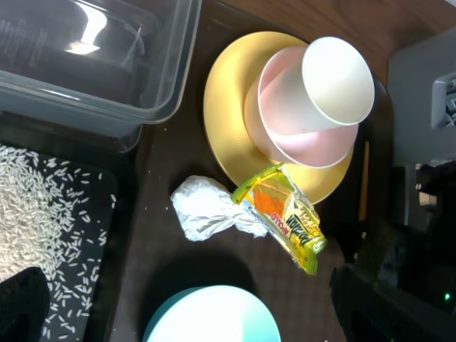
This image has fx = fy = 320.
Ranking the objects by how close they appear to the image's bottom edge, closest first, does the snack wrapper rank above the white cup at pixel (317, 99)?
=> yes
Suppose you stand behind the camera facing the same way. Which shoulder, left or right, is the white cup closer to?
=> right
If objects in the photo were listed from top to bottom, which of the white cup or the snack wrapper would come later?
=> the snack wrapper
